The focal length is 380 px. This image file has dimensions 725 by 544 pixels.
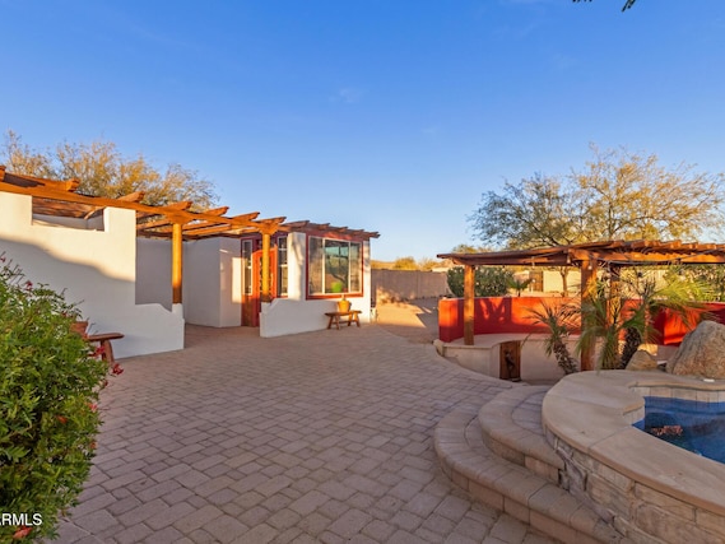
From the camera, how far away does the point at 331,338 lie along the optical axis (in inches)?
369

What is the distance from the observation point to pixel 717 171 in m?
12.3

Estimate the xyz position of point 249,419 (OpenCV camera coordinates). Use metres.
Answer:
(-1.21, 1.57, 4.01)

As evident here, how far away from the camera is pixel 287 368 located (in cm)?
626

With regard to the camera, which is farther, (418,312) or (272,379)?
(418,312)

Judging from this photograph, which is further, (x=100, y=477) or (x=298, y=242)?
(x=298, y=242)

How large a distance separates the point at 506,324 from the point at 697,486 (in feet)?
28.0

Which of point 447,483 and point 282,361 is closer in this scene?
point 447,483

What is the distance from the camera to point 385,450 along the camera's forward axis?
10.8 feet

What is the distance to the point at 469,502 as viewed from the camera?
255 cm

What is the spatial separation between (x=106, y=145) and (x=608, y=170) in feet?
65.5

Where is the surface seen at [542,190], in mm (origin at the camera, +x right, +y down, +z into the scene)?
(7125, -3232, 15075)

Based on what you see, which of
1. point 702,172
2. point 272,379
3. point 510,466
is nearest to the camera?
point 510,466

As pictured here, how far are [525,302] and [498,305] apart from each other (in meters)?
0.70

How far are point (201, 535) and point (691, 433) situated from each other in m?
4.30

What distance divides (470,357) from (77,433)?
7.83m

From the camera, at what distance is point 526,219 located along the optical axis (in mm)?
15312

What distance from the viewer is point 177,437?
355 cm

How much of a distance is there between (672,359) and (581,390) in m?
2.10

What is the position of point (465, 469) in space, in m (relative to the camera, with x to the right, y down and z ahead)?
(0.74, 1.42, 2.71)

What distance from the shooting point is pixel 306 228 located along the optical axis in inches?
401

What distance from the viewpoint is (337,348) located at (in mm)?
8073

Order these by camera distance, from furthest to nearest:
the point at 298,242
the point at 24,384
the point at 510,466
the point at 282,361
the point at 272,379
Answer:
the point at 298,242 > the point at 282,361 > the point at 272,379 > the point at 510,466 > the point at 24,384
